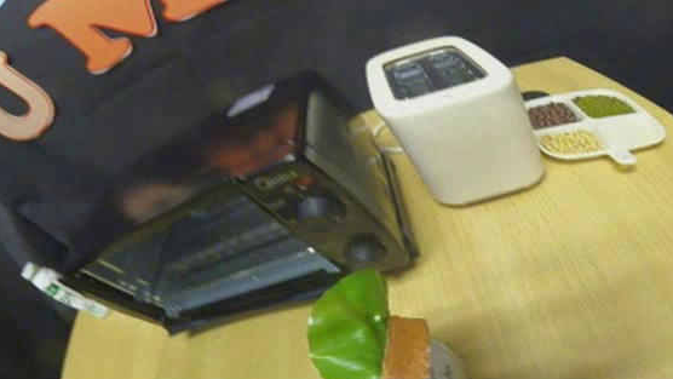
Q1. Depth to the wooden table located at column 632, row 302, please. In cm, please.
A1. 24 centimeters

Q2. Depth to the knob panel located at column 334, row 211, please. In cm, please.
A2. 29 centimeters

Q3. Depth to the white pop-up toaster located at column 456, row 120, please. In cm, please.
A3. 32 centimeters

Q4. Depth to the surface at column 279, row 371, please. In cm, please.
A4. 36 centimeters

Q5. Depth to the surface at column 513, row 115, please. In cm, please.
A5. 31 centimeters

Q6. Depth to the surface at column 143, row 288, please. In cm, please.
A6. 46 centimeters

